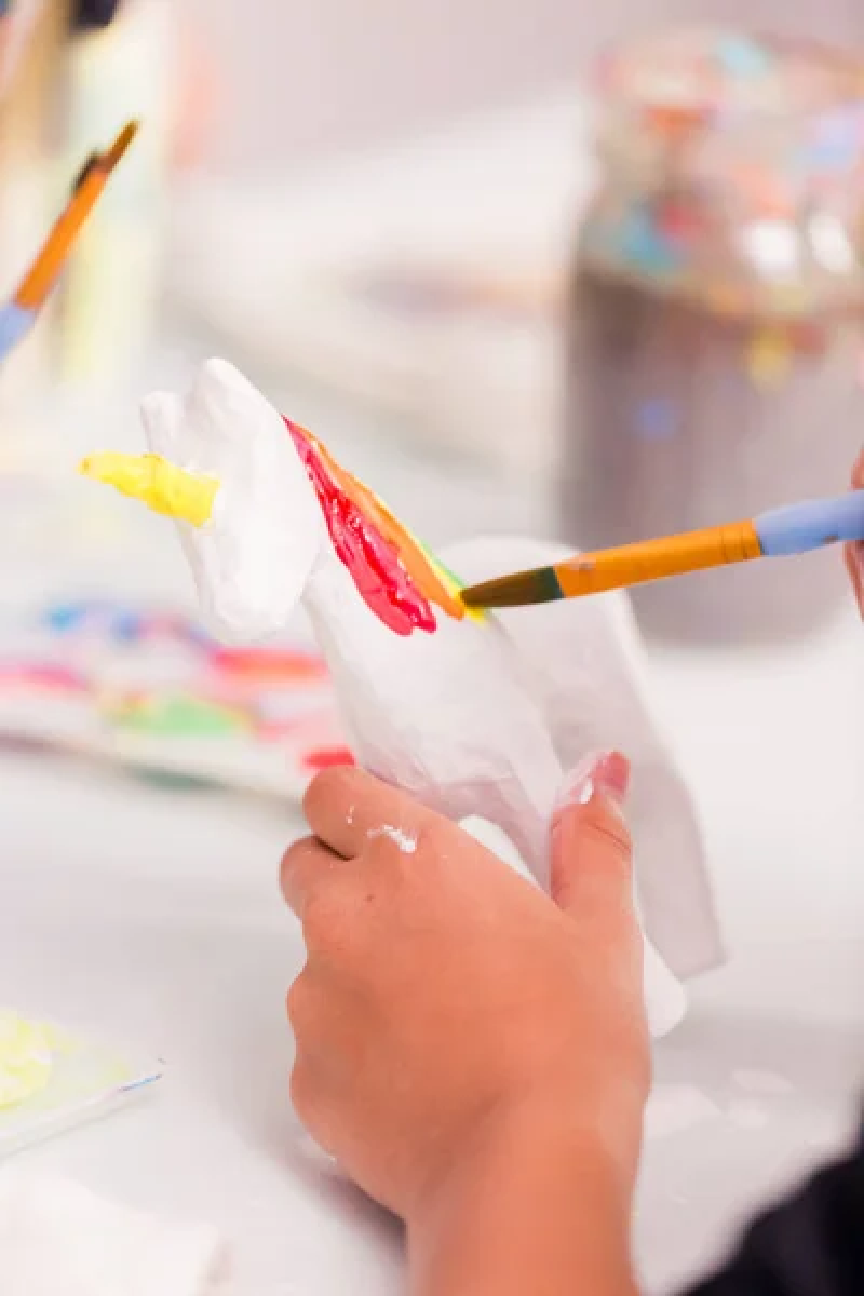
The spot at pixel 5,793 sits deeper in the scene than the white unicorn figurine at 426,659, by 128 mm.
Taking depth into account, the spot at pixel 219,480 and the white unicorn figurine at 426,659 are 54 mm apart.
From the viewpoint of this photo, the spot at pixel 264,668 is 625 mm away.
